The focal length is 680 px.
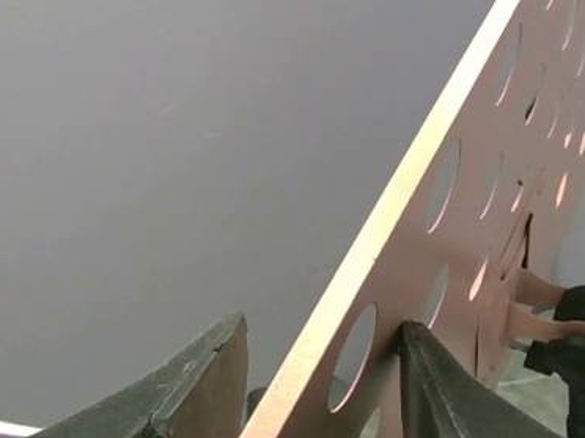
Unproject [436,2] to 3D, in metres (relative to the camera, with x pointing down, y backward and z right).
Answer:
(-0.241, -0.757, 0.161)

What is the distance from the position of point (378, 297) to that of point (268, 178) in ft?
2.20

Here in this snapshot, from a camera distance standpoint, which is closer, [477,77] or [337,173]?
[477,77]

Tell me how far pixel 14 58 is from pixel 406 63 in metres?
0.41

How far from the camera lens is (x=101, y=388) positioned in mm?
840

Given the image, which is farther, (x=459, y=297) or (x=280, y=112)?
(x=280, y=112)

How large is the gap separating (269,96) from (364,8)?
13.8 centimetres

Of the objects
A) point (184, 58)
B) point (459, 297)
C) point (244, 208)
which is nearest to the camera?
point (459, 297)

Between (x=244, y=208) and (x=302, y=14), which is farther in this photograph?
(x=244, y=208)

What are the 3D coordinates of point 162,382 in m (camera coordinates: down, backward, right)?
(0.025, -0.105, -0.020)

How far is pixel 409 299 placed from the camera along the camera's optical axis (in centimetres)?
13.4

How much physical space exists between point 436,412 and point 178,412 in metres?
0.03

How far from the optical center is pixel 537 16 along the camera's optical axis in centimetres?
16.3

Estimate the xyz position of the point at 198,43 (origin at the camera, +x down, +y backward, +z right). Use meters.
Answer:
(-0.176, -0.703, -0.092)

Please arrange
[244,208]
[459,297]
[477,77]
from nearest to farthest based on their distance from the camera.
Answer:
[477,77], [459,297], [244,208]

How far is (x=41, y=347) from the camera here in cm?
79.2

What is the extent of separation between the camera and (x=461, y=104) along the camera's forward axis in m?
0.13

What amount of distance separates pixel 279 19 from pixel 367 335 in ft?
2.08

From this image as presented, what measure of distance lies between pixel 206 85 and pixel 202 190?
4.62 inches

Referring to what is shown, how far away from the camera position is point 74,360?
81.3 cm

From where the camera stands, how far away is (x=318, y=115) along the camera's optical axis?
2.532 feet

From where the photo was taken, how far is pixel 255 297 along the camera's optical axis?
0.85 meters

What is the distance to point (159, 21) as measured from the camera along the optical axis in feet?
2.25
